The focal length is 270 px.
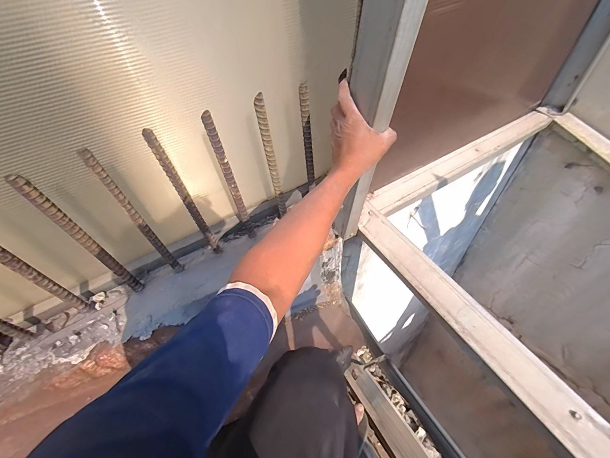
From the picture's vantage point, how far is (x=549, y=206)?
1200mm

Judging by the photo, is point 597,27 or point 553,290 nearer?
point 597,27

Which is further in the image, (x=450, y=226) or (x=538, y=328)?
(x=538, y=328)

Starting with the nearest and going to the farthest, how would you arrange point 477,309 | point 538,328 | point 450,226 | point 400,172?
1. point 477,309
2. point 400,172
3. point 450,226
4. point 538,328

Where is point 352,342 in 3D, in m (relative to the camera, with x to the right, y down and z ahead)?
(0.133, 0.315, 0.760)

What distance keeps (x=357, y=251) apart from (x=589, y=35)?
3.277 ft

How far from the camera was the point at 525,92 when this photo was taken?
3.370 feet

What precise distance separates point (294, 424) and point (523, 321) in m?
1.785

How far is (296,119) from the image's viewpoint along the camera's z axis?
2.290 feet

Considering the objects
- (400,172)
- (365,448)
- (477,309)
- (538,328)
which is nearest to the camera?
(477,309)

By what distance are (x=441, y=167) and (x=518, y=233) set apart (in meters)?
0.863

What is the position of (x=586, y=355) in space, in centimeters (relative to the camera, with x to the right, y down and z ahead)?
(134.8, 60.7, 131.0)

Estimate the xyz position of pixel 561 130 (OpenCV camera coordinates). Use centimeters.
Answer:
(91.7, -35.3, 97.9)

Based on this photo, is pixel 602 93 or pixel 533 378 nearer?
pixel 533 378

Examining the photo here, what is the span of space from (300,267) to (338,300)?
1.914 ft

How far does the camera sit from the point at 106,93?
1.429 feet

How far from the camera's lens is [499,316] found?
1647 millimetres

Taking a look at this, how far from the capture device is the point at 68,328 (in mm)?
583

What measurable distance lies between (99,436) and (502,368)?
1.872ft

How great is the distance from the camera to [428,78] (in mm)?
780

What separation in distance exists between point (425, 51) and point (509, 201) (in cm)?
95.3

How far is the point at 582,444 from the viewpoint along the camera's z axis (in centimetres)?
40.2

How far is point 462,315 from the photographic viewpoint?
53.5 cm
